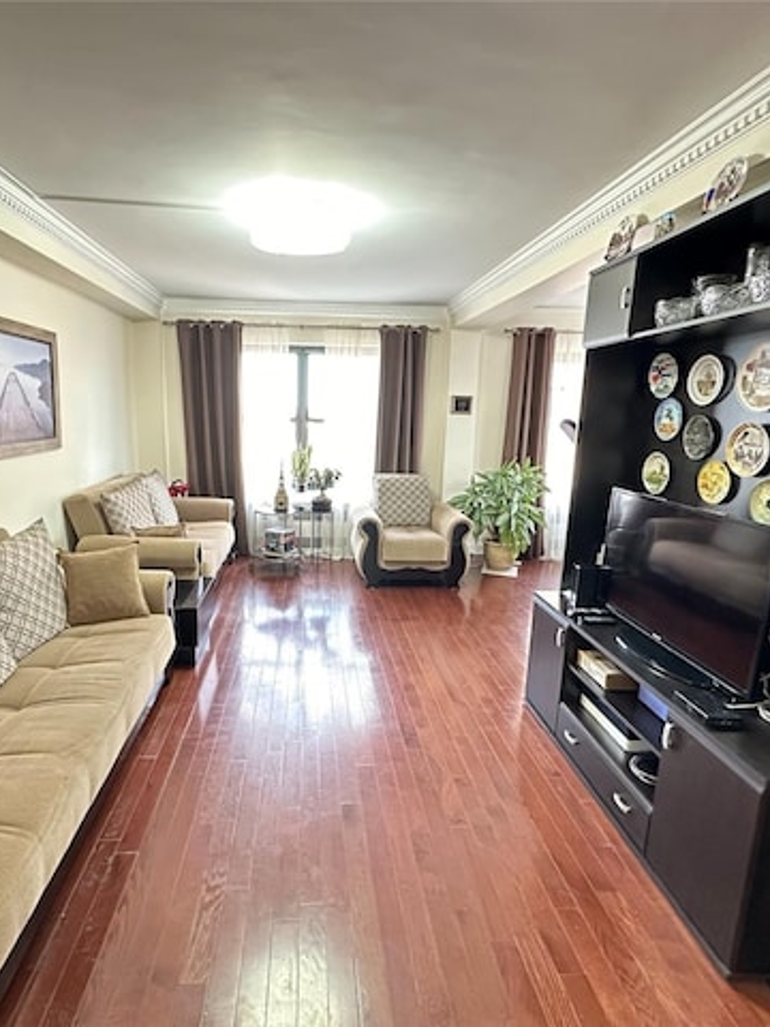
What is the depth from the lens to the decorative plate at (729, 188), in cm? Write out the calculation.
Opposite edges: (745, 156), (709, 213)
True span parallel to the image plane ~ 20.9 cm
Apparent span = sqrt((745 - 709)**2 + (213 - 156)**2) = 67 px
Focal length ~ 560 px
Distance = focal length * true span / apparent span = 560 * 20.9 / 67 = 174.7 cm
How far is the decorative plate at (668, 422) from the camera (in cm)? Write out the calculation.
Opposite edges: (667, 397), (667, 442)
True span parallel to the image plane ~ 19.1 cm
Apparent span = 442 - 397 = 45 px
Distance = focal length * true span / apparent span = 560 * 19.1 / 45 = 237.7 cm
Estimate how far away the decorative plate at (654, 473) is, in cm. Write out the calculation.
Opposite edges: (655, 450), (655, 495)
True span parallel to the image plane ~ 19.8 cm
Apparent span = 495 - 450 = 45 px
Distance = focal length * true span / apparent span = 560 * 19.8 / 45 = 246.4 cm
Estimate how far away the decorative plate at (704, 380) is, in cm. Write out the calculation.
Opposite edges: (706, 353), (706, 406)
True span parallel to the image plane ~ 20.3 cm
Apparent span = 406 - 353 = 53 px
Distance = focal length * true span / apparent span = 560 * 20.3 / 53 = 214.5 cm
